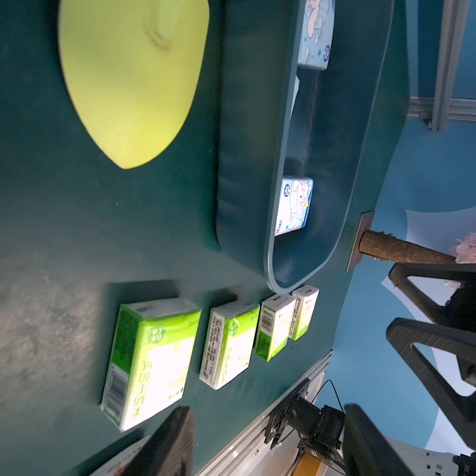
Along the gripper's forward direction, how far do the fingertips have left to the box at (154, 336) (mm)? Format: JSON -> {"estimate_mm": 68}
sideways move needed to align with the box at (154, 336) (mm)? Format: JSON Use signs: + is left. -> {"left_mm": 74}
